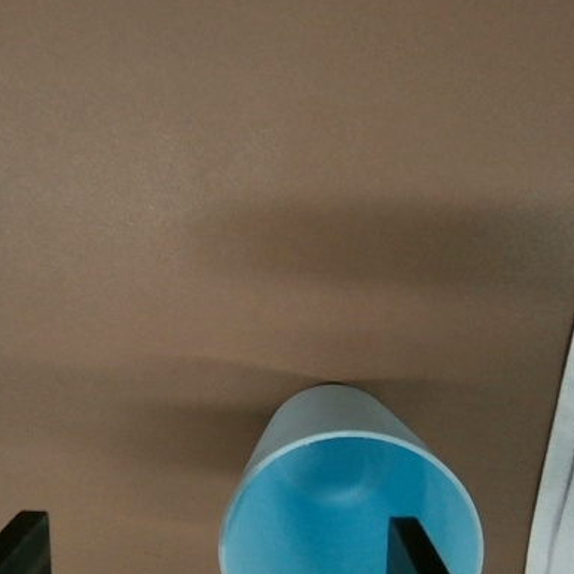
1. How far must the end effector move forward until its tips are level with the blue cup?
roughly 0.086 m
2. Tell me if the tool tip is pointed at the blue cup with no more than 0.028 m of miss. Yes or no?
no
